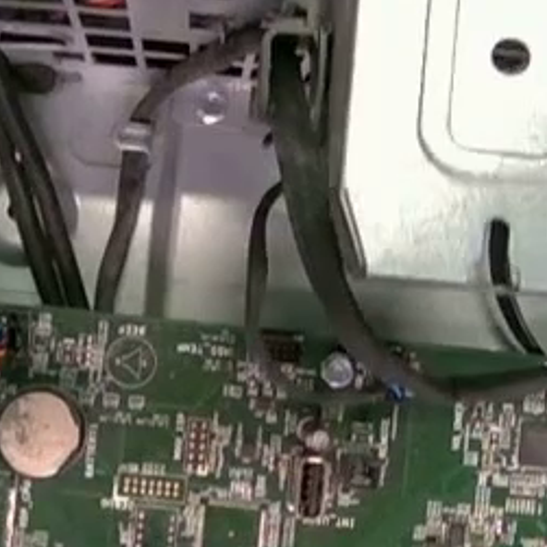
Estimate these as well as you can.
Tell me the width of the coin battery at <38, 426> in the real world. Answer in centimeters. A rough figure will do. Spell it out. two centimetres
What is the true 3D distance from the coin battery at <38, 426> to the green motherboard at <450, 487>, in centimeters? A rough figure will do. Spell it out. ten centimetres
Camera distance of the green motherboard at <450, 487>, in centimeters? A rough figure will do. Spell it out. twenty-one centimetres
